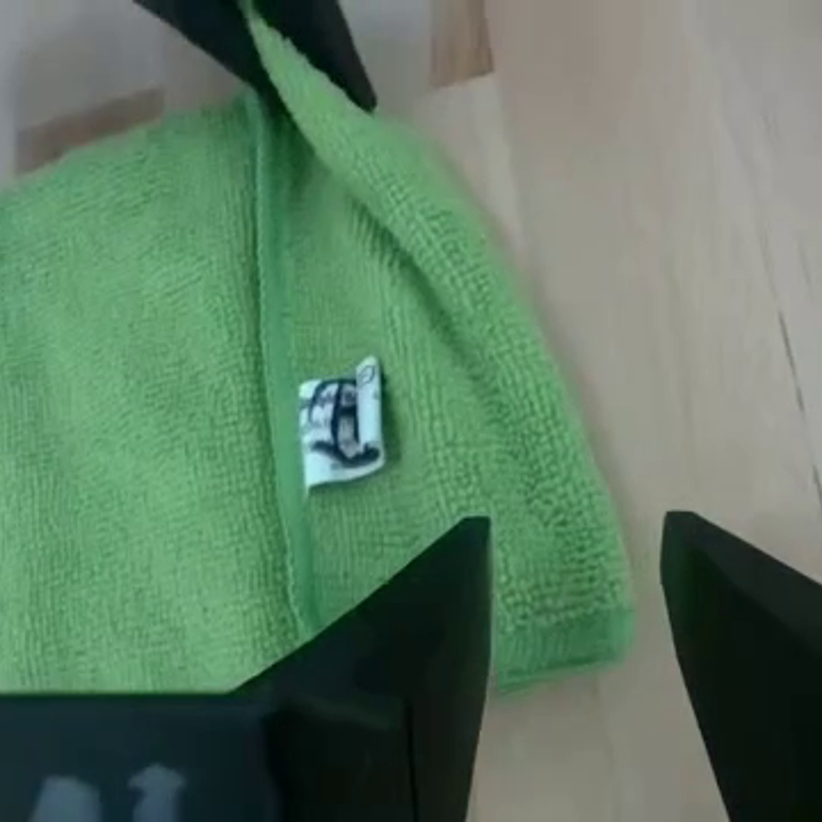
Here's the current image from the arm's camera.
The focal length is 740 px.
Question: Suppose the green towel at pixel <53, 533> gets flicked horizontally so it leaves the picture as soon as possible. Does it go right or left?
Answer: Left

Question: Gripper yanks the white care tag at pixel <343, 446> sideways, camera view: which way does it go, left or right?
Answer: Right

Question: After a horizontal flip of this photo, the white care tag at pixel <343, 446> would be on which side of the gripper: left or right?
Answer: Right

